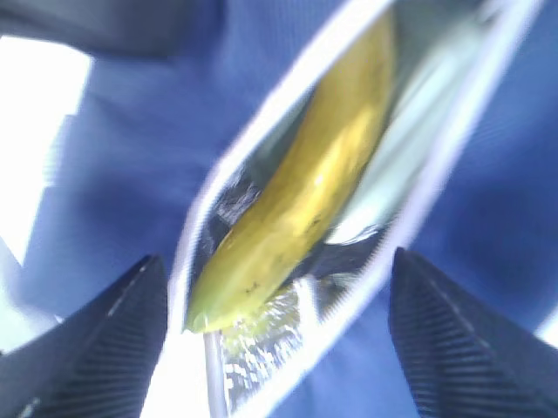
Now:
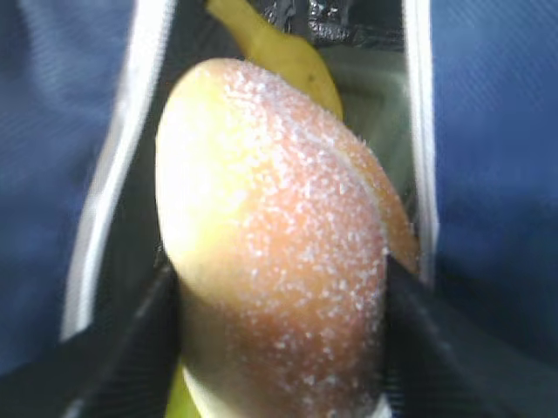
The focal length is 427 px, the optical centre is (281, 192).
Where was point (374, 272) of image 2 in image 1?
moved
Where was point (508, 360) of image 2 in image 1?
on the gripper
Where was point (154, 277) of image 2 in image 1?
on the gripper
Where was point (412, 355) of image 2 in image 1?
on the gripper
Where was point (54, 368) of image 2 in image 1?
on the gripper
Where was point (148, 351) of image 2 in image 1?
on the gripper
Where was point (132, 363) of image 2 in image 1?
on the gripper
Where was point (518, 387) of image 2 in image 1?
on the gripper
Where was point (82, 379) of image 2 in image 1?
on the gripper
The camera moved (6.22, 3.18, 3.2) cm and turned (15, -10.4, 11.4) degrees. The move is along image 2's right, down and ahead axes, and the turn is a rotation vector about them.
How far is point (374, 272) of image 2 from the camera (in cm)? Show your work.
In image 1: it moved, so can't triangulate
Depth ≈ 9.5 cm
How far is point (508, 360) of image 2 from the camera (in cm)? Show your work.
In image 1: it moves with the camera, so can't triangulate
Depth ≈ 7.0 cm
